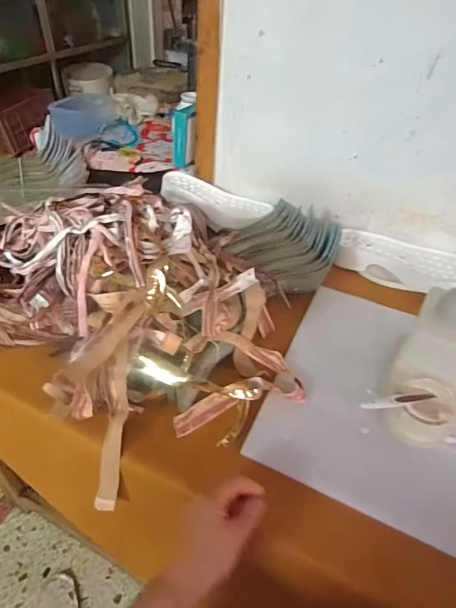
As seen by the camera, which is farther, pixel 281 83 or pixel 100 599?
pixel 100 599

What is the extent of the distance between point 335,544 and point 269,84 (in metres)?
0.741

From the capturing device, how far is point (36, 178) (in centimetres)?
84.5

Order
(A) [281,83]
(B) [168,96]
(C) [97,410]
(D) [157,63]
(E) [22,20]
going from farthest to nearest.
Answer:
(E) [22,20], (D) [157,63], (B) [168,96], (A) [281,83], (C) [97,410]

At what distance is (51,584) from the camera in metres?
0.920

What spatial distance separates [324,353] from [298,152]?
0.423 meters

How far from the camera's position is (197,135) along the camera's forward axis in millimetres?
843

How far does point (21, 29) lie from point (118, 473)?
7.855 ft

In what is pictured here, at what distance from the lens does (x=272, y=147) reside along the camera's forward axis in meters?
0.807

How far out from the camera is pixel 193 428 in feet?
1.673

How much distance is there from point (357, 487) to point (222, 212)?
55.6cm

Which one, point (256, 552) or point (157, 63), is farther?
point (157, 63)

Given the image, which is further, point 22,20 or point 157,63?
point 22,20

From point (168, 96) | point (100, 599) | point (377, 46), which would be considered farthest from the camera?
point (168, 96)

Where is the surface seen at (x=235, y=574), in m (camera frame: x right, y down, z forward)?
(0.008, 0.324, 0.465)

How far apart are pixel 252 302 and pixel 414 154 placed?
1.446ft

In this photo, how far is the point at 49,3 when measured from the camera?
2.159m

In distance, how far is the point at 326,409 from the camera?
0.579 metres

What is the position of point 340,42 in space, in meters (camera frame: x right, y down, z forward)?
(0.182, -0.427, 0.657)

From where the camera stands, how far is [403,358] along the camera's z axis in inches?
21.63

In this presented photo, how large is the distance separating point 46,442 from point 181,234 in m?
0.349

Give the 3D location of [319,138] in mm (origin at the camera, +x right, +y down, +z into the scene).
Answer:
(172, -314, 757)

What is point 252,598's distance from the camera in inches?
17.87
